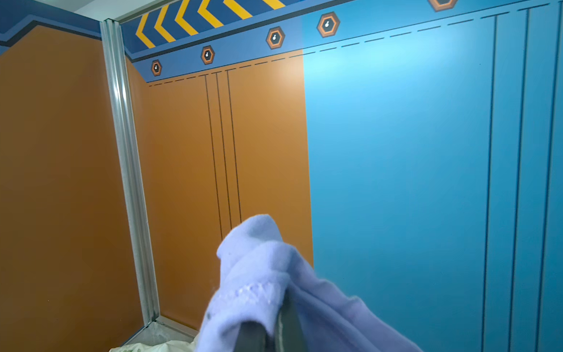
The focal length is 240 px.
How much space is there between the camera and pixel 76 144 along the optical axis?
2.167 ft

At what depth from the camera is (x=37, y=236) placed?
1.965ft

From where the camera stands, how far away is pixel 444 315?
1.691 ft

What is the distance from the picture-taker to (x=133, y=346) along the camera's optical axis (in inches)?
26.69

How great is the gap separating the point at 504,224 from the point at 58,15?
110.0 centimetres

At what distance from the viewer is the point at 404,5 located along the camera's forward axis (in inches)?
16.82

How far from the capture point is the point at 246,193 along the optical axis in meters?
0.653

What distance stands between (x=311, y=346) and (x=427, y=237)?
1.630 feet

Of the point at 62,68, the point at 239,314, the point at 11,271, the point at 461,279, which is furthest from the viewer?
the point at 62,68

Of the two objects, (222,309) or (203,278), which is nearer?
(222,309)

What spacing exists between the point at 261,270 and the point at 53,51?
855 mm

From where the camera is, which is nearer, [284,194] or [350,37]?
[350,37]

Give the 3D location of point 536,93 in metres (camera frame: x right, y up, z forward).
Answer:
(0.395, 0.121, 0.389)

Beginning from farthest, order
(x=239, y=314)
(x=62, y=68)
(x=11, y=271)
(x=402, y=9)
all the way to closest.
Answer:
(x=62, y=68)
(x=11, y=271)
(x=402, y=9)
(x=239, y=314)

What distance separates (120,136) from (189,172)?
269 millimetres

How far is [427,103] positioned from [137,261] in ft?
3.128

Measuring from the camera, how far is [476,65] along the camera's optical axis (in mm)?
408

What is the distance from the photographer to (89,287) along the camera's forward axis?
72.0cm

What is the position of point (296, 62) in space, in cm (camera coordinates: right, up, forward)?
(3.2, 23.7, 52.5)

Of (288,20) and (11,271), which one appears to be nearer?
(288,20)

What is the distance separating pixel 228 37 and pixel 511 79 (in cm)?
56.1

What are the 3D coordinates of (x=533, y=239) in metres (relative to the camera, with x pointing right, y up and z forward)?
(0.417, -0.097, 0.433)

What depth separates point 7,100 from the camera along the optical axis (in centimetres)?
52.6
